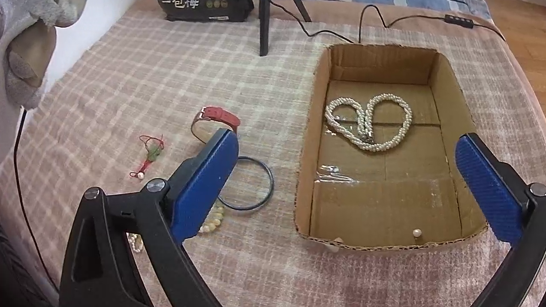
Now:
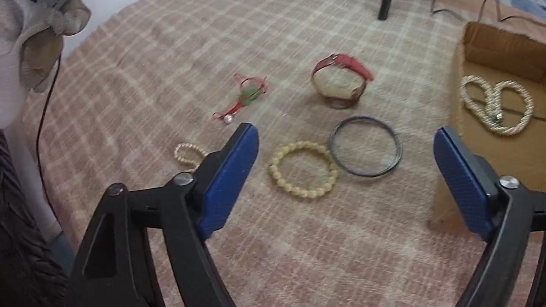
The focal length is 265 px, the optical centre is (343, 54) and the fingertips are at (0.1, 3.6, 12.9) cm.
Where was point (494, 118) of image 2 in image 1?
[365, 137]
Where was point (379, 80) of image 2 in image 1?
[254, 120]
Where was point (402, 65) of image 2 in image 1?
[276, 100]
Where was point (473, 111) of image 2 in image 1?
[343, 133]
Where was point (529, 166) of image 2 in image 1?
[409, 178]
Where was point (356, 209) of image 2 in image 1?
[241, 238]
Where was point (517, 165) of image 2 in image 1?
[394, 180]
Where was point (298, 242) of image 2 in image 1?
[204, 268]
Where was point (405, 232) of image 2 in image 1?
[285, 253]
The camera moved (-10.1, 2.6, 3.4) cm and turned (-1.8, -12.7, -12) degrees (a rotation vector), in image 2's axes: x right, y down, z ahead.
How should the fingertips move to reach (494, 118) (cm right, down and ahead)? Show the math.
Same point in image 1: (365, 137)
Lens distortion: too large to triangulate
Depth ~ 26.3 cm
Right of the camera ~ 17.3 cm
Down from the camera ~ 7.5 cm
Offset = (right, down, depth) - fingertips = (17.3, 7.5, 26.3) - (0.1, 3.6, 12.9) = (17.2, 3.9, 13.4) cm
Would the fingertips close on that exact spot? no
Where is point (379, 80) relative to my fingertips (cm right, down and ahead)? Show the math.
Same point in image 1: (254, 120)
Lens distortion: too large to triangulate
Depth ~ 32.2 cm
Right of the camera = (x - centre x) * depth / focal length = (379 - 343) * 32.2 / 265 = 4.4 cm
Down from the camera = (y - centre y) * depth / focal length = (80 - 54) * 32.2 / 265 = 3.2 cm
Offset = (right, down, depth) - fingertips = (4.4, 3.2, 32.2) - (0.1, 3.6, 12.9) = (4.3, -0.4, 19.3) cm
Would the fingertips close on that exact spot? no
